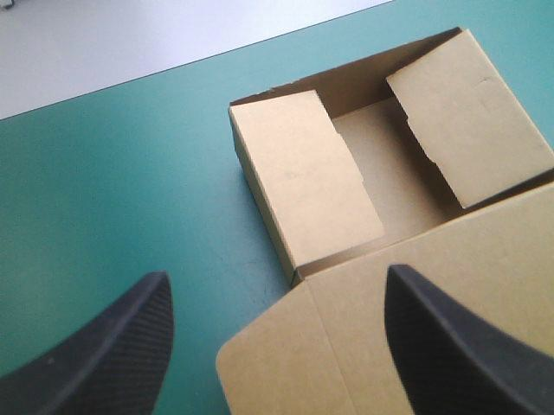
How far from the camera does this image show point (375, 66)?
1.510 feet

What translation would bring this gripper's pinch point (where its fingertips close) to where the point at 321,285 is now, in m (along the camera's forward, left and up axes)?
(0.157, -0.029, -0.033)

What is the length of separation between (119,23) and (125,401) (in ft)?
2.366

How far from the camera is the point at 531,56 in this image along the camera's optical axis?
0.622 meters

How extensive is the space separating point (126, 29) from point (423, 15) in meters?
0.469

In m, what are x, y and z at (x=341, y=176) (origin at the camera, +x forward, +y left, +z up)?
(0.398, -0.063, 0.009)

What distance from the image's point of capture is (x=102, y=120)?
0.593m

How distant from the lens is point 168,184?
0.542 m

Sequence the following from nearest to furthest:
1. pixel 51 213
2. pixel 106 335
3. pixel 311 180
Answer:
pixel 106 335
pixel 311 180
pixel 51 213

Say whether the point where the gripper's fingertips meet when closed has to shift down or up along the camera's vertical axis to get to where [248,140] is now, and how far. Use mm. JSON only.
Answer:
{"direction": "up", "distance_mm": 74}

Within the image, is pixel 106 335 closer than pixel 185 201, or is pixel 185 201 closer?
pixel 106 335

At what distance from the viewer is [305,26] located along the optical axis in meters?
0.685

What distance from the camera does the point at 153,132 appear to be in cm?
58.1

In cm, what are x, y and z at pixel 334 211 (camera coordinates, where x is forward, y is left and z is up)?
(37.5, -5.3, -2.2)

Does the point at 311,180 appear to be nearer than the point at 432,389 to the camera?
No

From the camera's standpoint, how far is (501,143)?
39.8cm

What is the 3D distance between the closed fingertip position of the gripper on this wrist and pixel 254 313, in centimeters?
35.9

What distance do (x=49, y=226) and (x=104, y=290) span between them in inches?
4.47

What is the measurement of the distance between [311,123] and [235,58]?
0.268m

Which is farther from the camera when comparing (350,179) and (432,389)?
(350,179)

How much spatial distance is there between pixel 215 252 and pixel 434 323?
0.425 m

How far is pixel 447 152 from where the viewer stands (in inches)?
17.21

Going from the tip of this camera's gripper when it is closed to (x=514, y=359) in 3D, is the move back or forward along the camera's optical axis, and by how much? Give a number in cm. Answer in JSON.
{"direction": "back", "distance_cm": 4.8}

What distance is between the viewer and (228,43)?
671 mm

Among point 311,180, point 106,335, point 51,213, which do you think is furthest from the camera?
point 51,213

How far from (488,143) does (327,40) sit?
0.328 m

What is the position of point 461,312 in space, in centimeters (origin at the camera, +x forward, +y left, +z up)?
(8.7, -3.8, -2.6)
